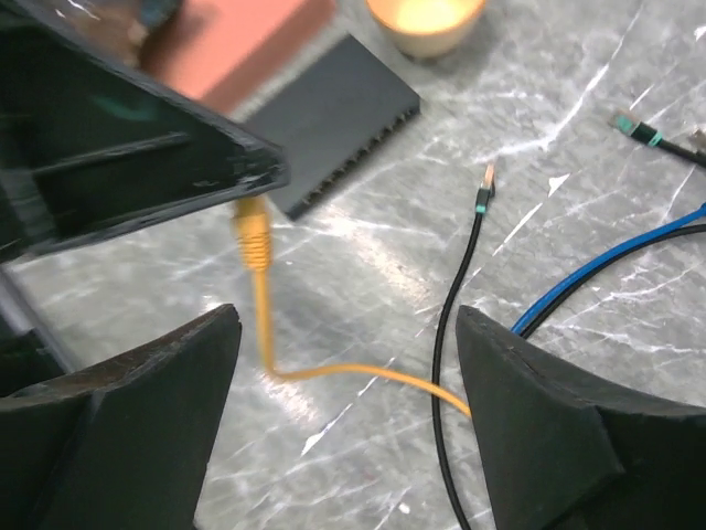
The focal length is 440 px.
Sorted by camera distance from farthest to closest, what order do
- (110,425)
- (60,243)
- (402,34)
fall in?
1. (402,34)
2. (60,243)
3. (110,425)

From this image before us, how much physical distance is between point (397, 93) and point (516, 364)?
34.0 cm

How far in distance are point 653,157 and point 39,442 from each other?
0.441 meters

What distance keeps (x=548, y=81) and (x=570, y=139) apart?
0.201 feet

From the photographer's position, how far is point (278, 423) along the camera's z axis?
14.15 inches

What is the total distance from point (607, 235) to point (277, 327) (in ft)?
0.947

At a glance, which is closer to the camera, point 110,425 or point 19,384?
point 110,425

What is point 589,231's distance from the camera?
0.361 m

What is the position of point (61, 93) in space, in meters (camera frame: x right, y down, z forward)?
(-0.091, -0.051, 0.130)

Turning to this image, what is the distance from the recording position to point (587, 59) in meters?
0.395

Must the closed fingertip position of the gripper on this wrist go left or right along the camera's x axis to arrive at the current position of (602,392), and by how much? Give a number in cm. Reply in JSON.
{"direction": "right", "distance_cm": 4.8}

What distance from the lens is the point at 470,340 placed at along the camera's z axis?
5.09 inches

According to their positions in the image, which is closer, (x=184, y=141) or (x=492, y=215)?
(x=184, y=141)

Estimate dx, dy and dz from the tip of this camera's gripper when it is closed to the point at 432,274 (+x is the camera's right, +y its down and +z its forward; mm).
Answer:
(66, -9, 221)

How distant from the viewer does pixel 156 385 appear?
0.089 m

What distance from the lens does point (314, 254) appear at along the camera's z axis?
388mm

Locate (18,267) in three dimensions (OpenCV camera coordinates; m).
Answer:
(-0.342, 0.005, 0.428)

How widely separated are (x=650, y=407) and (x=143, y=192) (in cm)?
14.9

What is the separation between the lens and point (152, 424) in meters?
0.088

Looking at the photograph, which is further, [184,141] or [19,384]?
[19,384]

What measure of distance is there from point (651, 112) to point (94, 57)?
42.2 cm

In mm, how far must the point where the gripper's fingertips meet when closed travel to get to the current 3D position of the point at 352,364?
221

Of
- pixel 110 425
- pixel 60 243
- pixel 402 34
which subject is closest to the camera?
pixel 110 425

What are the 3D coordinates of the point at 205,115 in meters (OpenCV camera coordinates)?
(-0.052, -0.050, 0.146)

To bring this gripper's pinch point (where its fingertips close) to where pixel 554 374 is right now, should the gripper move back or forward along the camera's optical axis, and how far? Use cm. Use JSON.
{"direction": "back", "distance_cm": 6.2}

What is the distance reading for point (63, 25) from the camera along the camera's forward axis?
0.122 meters

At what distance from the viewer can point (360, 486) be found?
1.116ft
